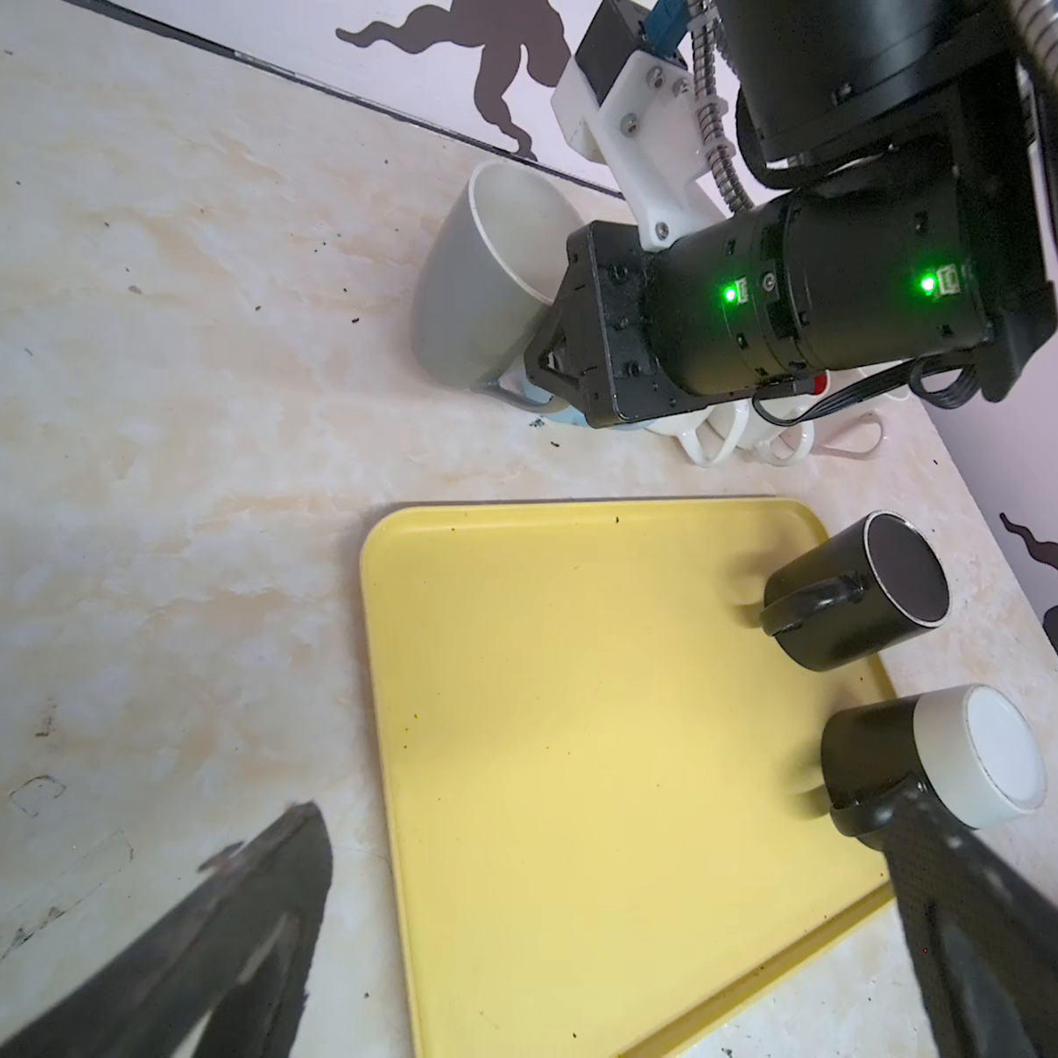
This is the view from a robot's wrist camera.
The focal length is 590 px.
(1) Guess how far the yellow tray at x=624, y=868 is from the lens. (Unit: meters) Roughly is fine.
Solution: 0.31 meters
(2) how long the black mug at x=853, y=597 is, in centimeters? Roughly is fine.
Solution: 12 centimeters
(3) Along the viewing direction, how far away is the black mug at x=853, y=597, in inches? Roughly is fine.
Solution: 15 inches
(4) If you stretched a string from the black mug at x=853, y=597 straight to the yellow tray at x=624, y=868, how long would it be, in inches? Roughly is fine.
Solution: 8 inches
